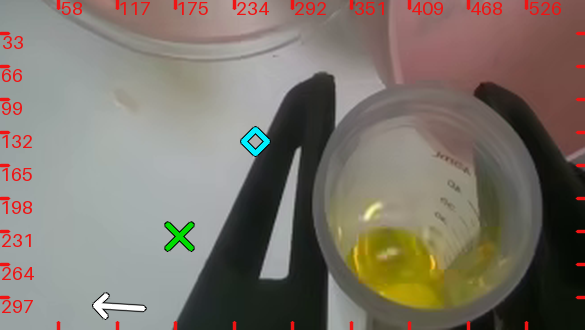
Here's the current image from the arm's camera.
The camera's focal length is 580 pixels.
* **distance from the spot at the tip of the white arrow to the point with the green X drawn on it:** 45 mm.
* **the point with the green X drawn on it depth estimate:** 259 mm.
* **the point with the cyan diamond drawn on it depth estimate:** 250 mm.
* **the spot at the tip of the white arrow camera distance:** 260 mm.
